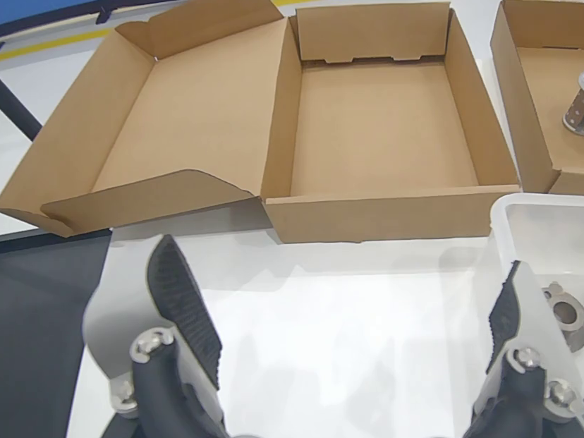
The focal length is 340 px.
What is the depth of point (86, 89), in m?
0.377
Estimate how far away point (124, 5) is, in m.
1.414
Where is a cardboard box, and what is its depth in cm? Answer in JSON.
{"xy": [357, 120], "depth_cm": 40.4}
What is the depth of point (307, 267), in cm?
31.5
